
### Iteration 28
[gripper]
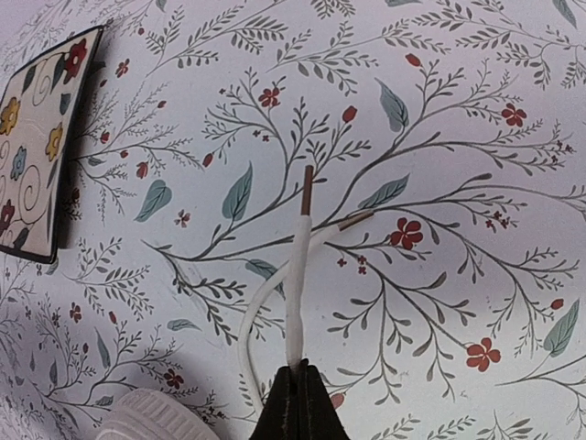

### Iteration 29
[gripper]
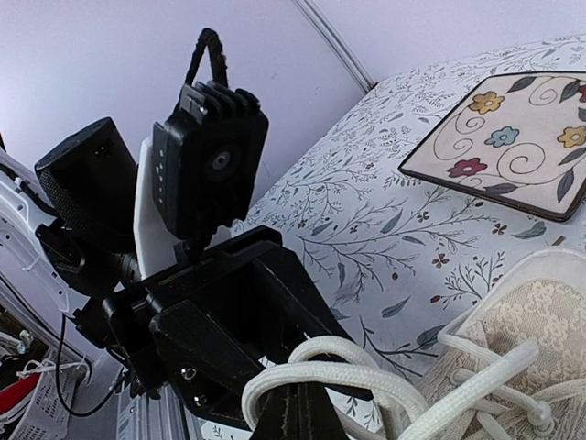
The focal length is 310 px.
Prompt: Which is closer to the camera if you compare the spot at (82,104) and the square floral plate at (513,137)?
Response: The closer one is the square floral plate at (513,137).

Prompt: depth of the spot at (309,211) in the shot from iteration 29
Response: Its depth is about 45.8 cm.

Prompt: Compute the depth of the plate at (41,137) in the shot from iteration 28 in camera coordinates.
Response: 22.0 cm from the camera.

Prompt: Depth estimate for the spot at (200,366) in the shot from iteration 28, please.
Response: I'd say 16.6 cm.

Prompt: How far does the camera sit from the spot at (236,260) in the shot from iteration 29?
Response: Estimated at 14.5 cm.

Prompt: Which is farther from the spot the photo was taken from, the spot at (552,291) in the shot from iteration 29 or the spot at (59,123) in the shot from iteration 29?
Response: Probably the spot at (59,123) in the shot from iteration 29.

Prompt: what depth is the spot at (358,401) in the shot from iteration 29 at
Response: 18.6 cm or so.

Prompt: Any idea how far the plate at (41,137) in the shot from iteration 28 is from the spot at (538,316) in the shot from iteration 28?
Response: That's roughly 39.7 cm.

